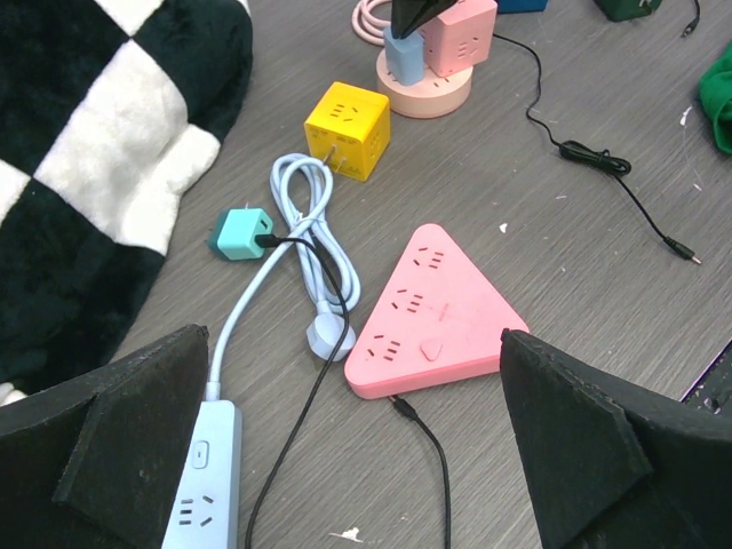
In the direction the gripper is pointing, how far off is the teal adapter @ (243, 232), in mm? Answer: About 216 millimeters
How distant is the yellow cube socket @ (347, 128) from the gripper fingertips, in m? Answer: About 0.320 meters
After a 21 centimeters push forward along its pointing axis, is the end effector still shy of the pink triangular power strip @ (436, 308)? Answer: No
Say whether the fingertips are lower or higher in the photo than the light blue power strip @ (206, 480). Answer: Higher
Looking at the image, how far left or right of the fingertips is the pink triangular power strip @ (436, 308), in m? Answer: Right 0.059 meters
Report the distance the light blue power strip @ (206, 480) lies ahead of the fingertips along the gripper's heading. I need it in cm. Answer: About 2.6 centimeters
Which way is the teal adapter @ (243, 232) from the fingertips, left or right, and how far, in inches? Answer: Left 3.8 inches
